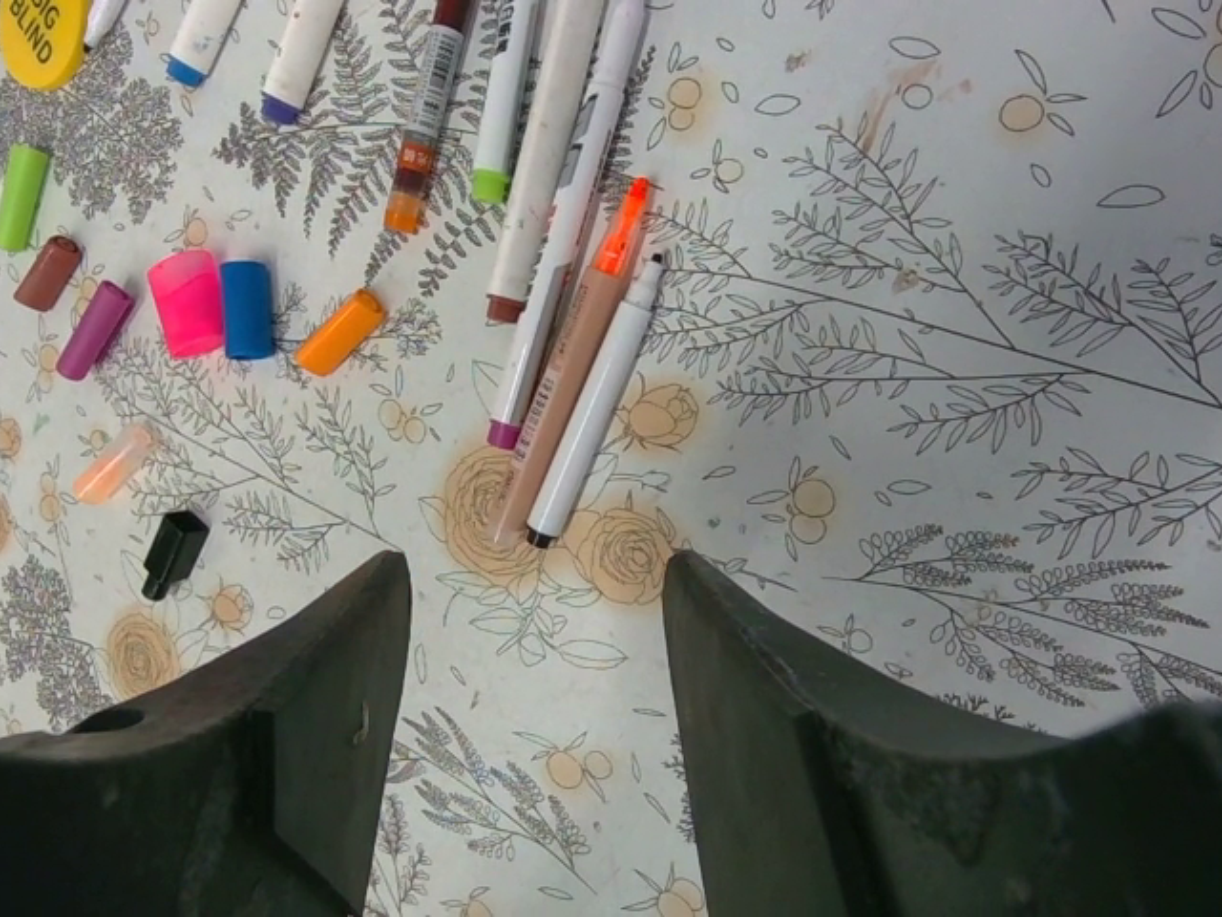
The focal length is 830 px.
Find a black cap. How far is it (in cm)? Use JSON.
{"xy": [178, 539], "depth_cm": 29.0}
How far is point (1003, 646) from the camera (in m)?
0.189
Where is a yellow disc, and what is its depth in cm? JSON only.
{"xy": [44, 58], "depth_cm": 31.3}
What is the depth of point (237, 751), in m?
0.068
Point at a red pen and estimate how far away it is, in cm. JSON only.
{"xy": [443, 46], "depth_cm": 23.5}
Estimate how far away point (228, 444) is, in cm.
29.1
